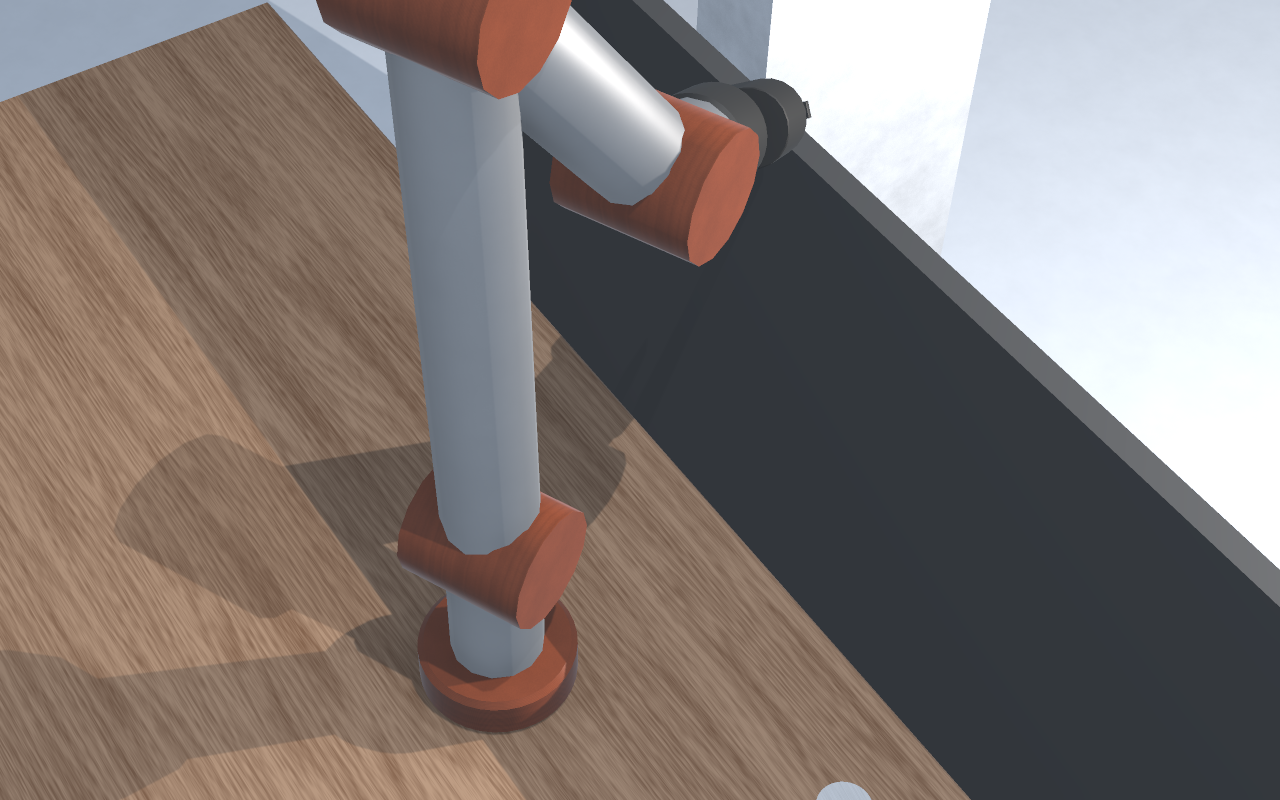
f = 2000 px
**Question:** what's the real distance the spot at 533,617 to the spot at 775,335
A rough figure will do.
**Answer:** ~0.4 m

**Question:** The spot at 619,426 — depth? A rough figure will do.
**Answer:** Estimated at 1.5 m.

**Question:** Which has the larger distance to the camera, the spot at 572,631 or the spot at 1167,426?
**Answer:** The spot at 1167,426 is deeper.

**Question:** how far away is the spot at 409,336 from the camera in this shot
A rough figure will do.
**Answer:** Somewhere near 1.6 m.

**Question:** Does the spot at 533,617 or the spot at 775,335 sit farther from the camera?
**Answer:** I think the spot at 775,335.

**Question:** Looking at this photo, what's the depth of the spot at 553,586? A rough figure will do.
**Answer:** The depth is 1.3 m.

